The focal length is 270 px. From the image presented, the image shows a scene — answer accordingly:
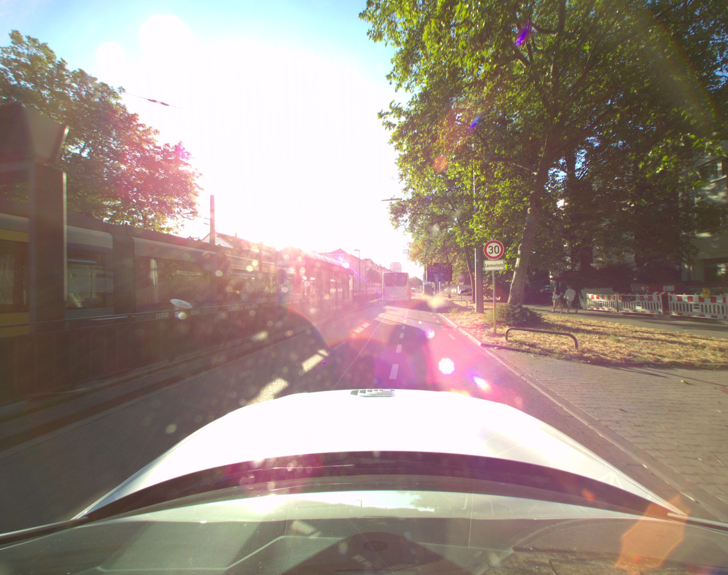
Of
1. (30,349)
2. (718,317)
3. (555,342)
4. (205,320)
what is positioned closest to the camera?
(30,349)

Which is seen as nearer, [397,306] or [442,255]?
[397,306]

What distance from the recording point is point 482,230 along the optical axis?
1144cm

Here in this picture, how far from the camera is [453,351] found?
22.0 ft

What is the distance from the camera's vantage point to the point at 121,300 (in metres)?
6.63

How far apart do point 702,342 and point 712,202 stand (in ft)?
53.7

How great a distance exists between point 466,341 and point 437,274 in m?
34.5

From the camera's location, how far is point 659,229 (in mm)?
14119

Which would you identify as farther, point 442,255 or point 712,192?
point 442,255

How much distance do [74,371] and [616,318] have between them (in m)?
18.1

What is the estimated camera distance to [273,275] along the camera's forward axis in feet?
45.1

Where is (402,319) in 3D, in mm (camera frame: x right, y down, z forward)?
(1636, 1642, 13324)

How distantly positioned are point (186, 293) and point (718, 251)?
87.7 feet

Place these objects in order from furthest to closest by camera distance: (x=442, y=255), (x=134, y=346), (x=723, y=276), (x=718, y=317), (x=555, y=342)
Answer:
1. (x=442, y=255)
2. (x=723, y=276)
3. (x=718, y=317)
4. (x=555, y=342)
5. (x=134, y=346)

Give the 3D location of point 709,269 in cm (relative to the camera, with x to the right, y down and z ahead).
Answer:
(2059, -99, 1650)

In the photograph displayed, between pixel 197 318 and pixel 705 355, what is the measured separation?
33.4 feet

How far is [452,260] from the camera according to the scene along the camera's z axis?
37.8 m

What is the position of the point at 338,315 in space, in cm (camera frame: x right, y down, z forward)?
(-157, 153, 1403)

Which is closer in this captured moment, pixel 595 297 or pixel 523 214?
pixel 523 214

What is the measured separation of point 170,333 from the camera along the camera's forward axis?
194 inches

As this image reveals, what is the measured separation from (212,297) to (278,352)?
4.88 meters

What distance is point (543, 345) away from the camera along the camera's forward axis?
6.36 meters

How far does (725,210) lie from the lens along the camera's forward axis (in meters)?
15.7
